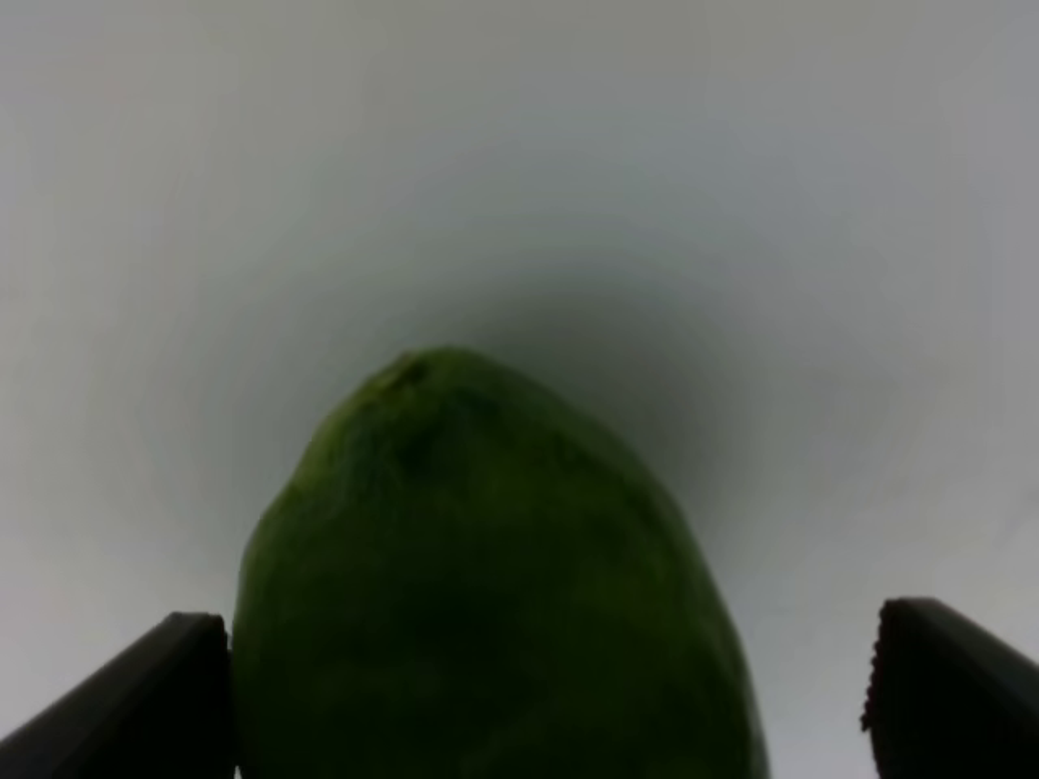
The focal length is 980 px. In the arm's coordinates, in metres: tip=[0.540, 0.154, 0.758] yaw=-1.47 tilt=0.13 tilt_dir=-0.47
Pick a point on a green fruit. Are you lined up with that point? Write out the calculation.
Green fruit: pixel (478, 596)
Spot straight below the gripper: (554, 635)
Gap right in the picture ≈ -0.009 m
Gap up in the picture ≈ 0.017 m
Picture right, in the arm's axes = (cos(yaw), sin(yaw)) = (cos(-1.47), sin(-1.47)) = (0.101, -0.995)
Picture up, in the arm's axes = (-sin(yaw), cos(yaw)) = (0.995, 0.101)
Move = gap right × picture right + gap up × picture up = -0.009 × (0.101, -0.995) + 0.017 × (0.995, 0.101) = (0.016, 0.011) m
Goal = tip + move = (0.540, 0.154) + (0.016, 0.011) = (0.556, 0.165) m
Distance to move = √(0.016² + 0.011²) = 0.019 m
Lined up (within 0.02 m)? 0.019 < 0.02, so yes
